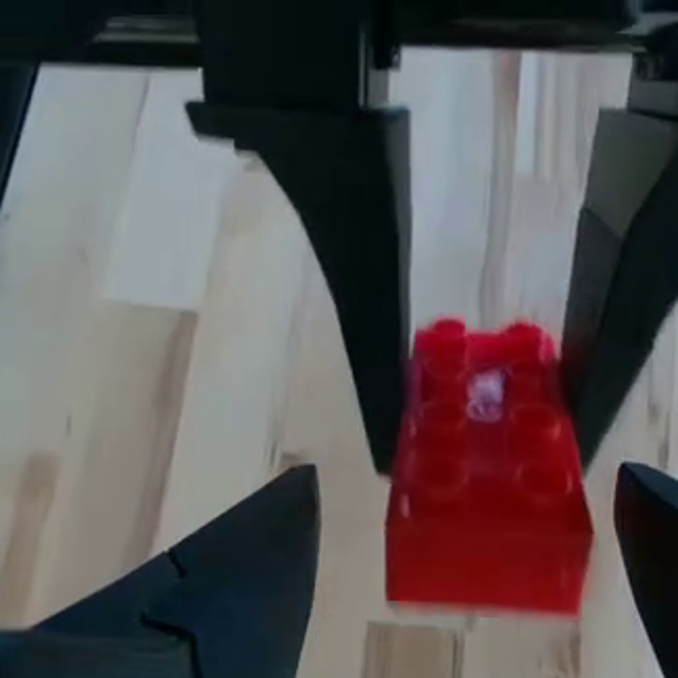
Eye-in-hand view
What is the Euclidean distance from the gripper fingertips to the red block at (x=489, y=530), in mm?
12
